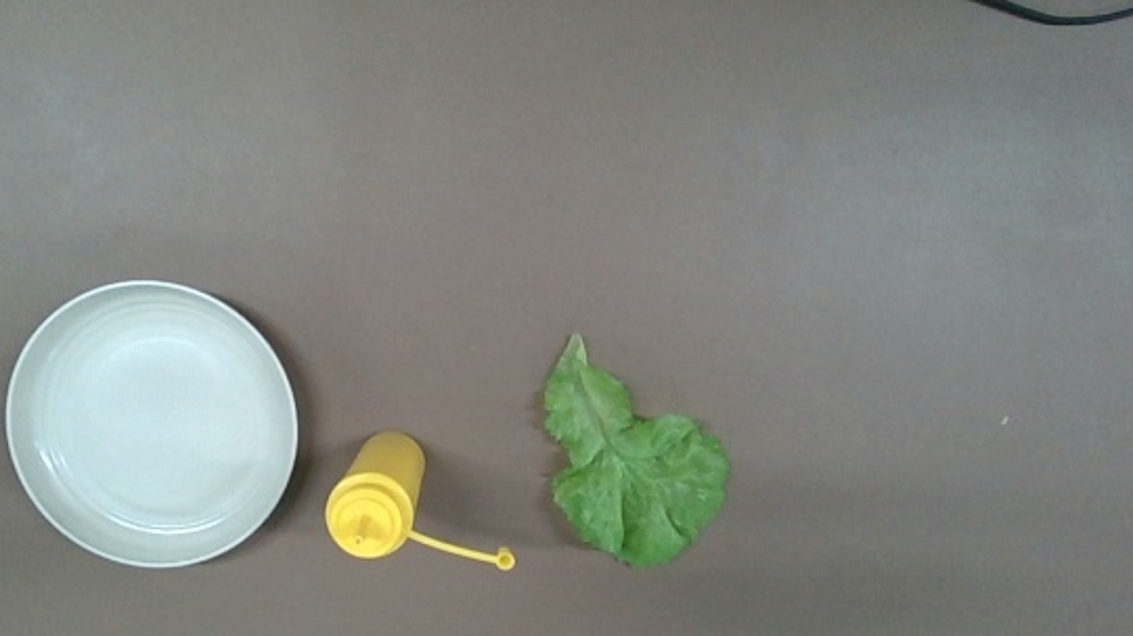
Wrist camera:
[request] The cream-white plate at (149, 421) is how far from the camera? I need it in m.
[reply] 0.569 m
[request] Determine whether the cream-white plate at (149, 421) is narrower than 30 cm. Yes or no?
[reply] yes
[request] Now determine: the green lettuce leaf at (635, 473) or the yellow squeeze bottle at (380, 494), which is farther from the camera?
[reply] the green lettuce leaf
